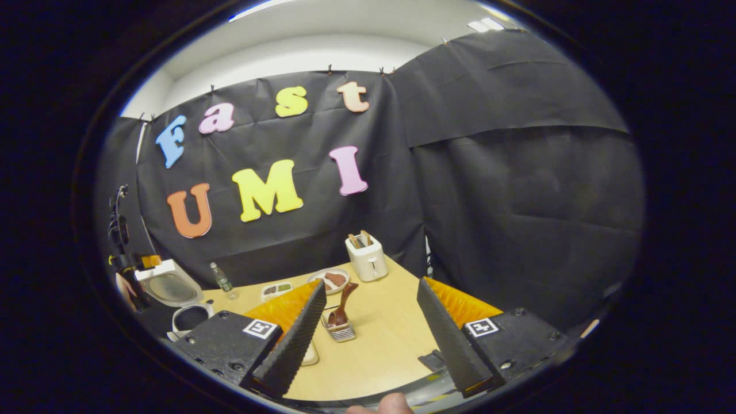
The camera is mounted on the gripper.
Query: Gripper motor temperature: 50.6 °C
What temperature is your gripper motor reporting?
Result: My gripper motor is reporting 50.6 °C.
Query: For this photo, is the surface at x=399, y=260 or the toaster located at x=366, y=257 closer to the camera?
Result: the toaster located at x=366, y=257
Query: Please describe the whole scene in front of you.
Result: I see a light wooden table with a white toaster, a plate of food, a clear bottle and a small holder with brown utensils on it. Black cloth hangs behind the table, with colorful letters on it spelling "Fast UMI". My open gripper jaws reach in from the bottom of the round, wide-angle view.
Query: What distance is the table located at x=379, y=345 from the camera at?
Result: about 38 cm
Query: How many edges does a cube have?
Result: A cube has 12 edges.
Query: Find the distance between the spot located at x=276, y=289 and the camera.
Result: about 71 cm
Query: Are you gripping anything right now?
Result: No, my gripper's jaws are open with nothing held between them.
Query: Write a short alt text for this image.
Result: Fisheye view of an open gripper over a wooden table, with colorful letters on a black cloth backdrop.
